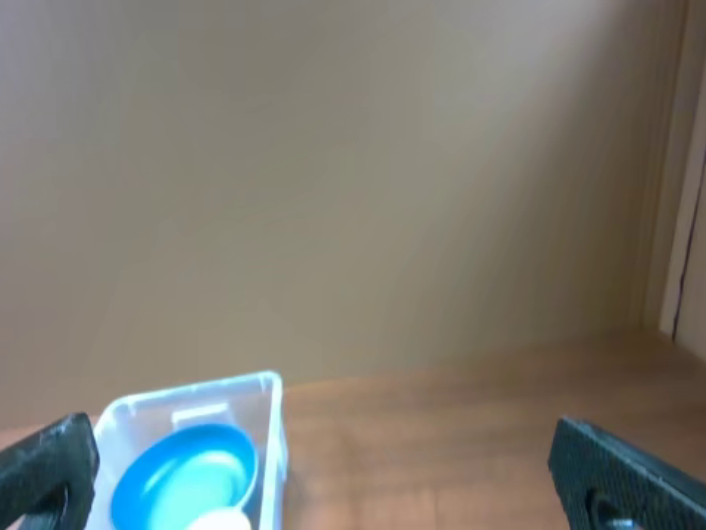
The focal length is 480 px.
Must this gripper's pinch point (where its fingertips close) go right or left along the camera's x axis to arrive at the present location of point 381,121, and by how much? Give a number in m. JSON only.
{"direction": "right", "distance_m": 0.046}

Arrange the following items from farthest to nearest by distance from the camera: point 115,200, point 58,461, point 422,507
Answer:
point 115,200 → point 422,507 → point 58,461

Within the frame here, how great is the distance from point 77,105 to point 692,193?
959mm

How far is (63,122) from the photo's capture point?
69.0cm

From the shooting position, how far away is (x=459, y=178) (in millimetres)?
764

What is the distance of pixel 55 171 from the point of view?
2.355ft

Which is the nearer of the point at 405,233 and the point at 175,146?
the point at 175,146

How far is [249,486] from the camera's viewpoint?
0.604m

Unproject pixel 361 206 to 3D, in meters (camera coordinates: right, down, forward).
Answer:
(0.012, -0.094, 0.773)

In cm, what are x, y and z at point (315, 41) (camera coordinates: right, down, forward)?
(-5.3, -31.4, 66.7)

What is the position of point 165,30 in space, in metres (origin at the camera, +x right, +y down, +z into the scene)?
(-0.261, -0.326, 0.649)

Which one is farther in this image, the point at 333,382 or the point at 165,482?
the point at 333,382

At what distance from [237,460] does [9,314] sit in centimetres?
50.1

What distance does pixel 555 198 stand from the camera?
789 millimetres

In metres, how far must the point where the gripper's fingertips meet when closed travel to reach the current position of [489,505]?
0.603

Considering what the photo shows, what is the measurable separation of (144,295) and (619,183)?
0.817 m

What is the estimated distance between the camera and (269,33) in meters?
0.658

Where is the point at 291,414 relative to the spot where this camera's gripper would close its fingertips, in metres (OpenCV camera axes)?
(-0.102, 0.223, 0.726)

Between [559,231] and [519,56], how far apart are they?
0.965 ft

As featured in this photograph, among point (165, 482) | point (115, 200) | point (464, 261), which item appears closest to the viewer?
point (165, 482)

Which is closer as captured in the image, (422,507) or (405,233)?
(422,507)

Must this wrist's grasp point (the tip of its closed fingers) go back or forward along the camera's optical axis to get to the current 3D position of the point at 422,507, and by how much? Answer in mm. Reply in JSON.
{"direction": "forward", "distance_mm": 522}

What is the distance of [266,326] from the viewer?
2.805ft

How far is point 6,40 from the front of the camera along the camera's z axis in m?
0.641

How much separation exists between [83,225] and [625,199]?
891 mm

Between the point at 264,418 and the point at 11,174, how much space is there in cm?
54.5

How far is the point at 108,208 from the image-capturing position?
0.747m
